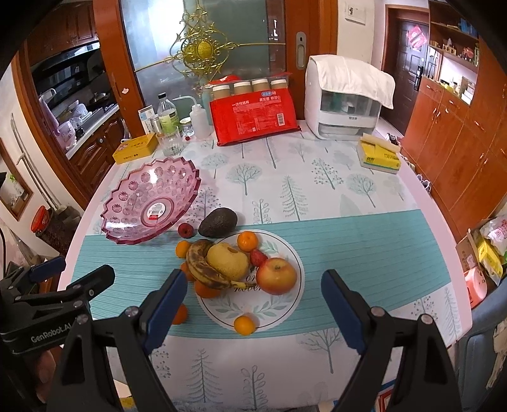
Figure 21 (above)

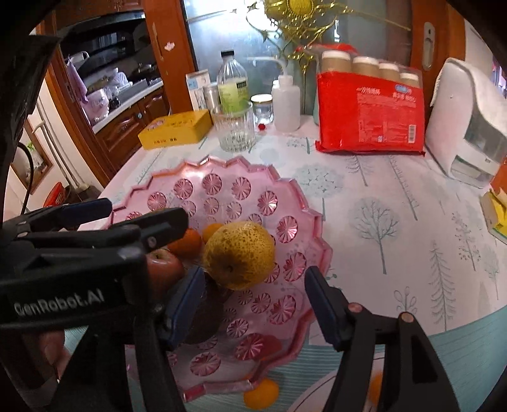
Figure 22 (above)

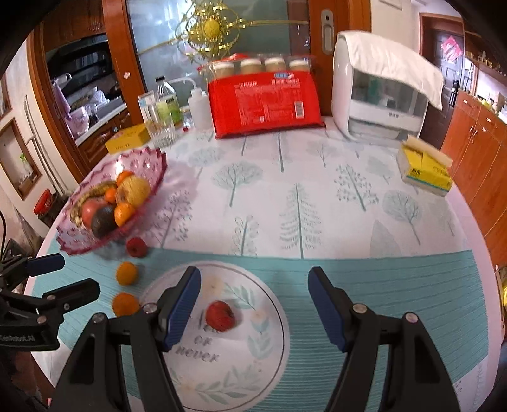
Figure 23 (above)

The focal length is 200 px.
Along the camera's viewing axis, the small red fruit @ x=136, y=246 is 9.9 inches out.
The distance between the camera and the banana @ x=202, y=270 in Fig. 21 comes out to 11.2 inches.
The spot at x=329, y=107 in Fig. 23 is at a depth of 20.5 inches.
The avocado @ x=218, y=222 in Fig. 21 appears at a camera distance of 14.5 inches.
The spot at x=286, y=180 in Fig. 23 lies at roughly 13.7 inches from the camera.
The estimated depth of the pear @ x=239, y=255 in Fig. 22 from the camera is 6.5 inches.
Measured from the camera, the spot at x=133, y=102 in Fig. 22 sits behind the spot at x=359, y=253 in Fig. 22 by 31.6 inches.
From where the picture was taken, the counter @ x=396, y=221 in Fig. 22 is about 9.5 inches away.
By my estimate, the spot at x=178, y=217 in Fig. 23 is 12.3 inches from the camera.
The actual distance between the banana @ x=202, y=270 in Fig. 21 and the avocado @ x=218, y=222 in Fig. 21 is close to 4.4 inches.
